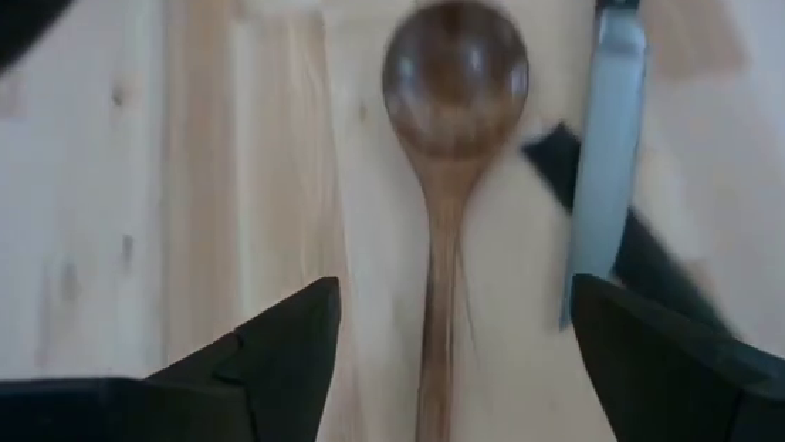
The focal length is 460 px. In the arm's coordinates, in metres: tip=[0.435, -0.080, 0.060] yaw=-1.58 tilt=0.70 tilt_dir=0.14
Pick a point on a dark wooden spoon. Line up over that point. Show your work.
Dark wooden spoon: at (453, 114)
Where the gripper would land: (470, 328)
Gap right in the image ~ -0.003 m
Gap up in the image ~ 0.080 m
Image right, in the arm's axes = (cos(yaw), sin(yaw)) = (cos(-1.58), sin(-1.58)) = (-0.009, -1.000)
Image up, in the arm's axes = (-sin(yaw), cos(yaw)) = (1.000, -0.009)
Move = gap right * image right + gap up * image up = -0.003 * (-0.009, -1.000) + 0.080 * (1.000, -0.009) = (0.080, 0.002) m
New position = tip + move = (0.435, -0.080) + (0.080, 0.002) = (0.515, -0.078) m
Length of the move = sqrt(0.080**2 + 0.002**2) = 0.080 m
Lined up before the move (within 0.02 m)? 0.080 >= 0.02, so no
